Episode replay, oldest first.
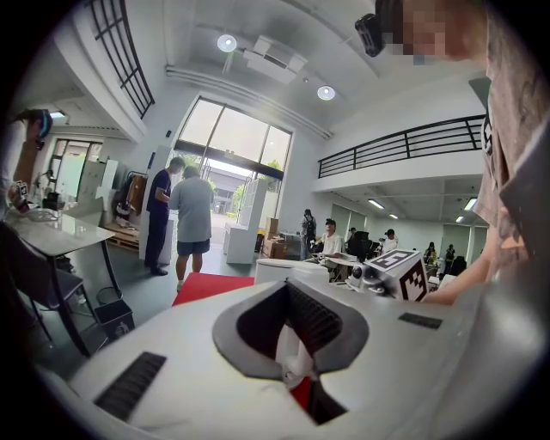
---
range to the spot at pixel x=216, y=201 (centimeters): 335
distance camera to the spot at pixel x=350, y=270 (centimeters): 174
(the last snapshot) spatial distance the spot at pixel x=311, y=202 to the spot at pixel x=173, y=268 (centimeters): 381
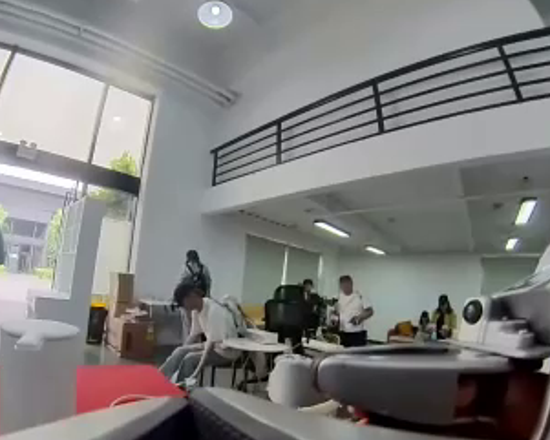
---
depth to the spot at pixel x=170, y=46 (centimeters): 387
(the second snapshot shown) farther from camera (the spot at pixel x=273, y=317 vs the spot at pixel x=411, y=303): spot at pixel x=411, y=303
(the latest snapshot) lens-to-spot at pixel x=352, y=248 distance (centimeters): 673
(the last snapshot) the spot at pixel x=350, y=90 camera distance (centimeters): 326
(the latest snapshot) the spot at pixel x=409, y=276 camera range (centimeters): 590
